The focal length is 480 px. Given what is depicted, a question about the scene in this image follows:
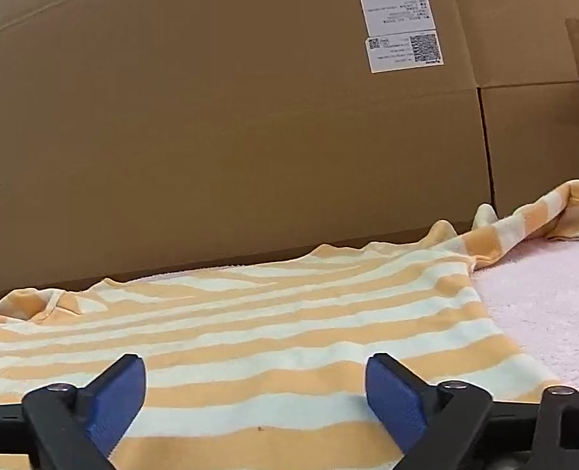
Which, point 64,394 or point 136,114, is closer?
point 64,394

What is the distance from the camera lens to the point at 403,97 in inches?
18.18

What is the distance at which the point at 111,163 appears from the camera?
0.49 meters

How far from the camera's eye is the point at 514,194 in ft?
1.54

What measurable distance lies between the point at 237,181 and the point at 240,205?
0.081ft

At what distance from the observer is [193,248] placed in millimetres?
505

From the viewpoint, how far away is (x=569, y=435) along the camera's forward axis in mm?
78

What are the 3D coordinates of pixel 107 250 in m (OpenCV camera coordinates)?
(-0.200, 0.017, 0.511)

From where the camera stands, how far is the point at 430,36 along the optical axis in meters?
0.45

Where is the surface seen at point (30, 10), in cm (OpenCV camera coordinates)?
(-30.7, -27.5, 48.0)

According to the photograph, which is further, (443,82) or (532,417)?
(443,82)

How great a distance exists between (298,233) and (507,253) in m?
0.23

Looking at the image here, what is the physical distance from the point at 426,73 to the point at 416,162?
0.299 feet

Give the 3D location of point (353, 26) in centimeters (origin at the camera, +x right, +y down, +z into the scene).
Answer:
(6.6, -21.0, 45.6)

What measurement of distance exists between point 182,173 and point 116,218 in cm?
9.0

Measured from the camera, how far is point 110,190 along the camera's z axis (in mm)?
500

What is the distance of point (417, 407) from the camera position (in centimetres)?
9.7

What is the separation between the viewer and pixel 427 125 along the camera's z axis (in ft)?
1.52

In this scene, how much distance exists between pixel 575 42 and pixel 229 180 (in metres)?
0.42

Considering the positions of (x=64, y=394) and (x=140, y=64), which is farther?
(x=140, y=64)

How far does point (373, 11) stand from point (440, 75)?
0.307 feet
